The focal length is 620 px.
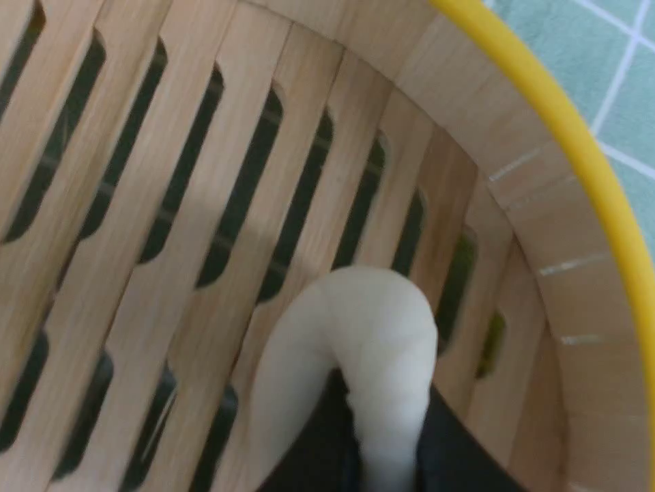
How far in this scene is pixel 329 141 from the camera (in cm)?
14.7

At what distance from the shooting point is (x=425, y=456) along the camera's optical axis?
82mm

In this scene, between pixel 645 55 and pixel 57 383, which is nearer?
pixel 57 383

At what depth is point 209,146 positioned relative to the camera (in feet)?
0.459

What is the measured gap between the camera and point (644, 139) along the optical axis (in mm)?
176

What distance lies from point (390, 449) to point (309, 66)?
9.4 centimetres

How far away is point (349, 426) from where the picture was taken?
9.1 centimetres

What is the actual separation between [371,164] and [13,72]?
0.081 m

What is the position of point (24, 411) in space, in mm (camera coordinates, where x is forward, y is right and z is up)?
(125, -60, -33)

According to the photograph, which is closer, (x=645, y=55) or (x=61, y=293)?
(x=61, y=293)

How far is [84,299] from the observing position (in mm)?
130

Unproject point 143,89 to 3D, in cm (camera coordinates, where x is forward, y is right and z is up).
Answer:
(14.1, -4.1, 3.5)

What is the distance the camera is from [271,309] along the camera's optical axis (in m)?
0.137

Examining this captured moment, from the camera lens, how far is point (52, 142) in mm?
135

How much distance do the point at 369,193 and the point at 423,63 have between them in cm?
3.2

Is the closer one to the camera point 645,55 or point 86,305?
point 86,305

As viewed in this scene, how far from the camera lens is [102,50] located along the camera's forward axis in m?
0.140

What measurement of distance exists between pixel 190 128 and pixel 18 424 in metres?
0.071

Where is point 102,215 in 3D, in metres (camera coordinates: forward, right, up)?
(0.134, -0.048, 0.007)

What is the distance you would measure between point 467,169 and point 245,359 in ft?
0.231
